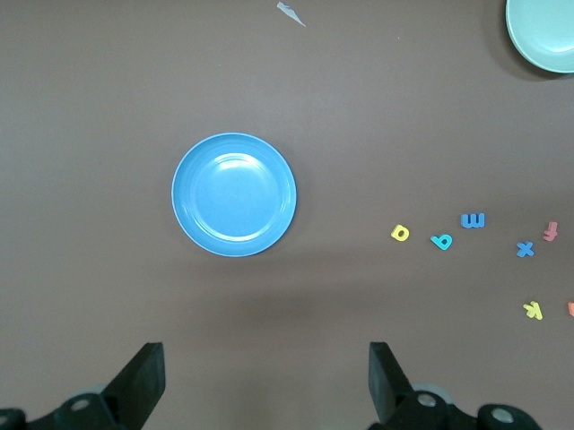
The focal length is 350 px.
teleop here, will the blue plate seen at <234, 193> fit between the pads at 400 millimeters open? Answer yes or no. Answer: Yes.
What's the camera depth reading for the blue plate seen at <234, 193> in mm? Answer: 569 millimeters.
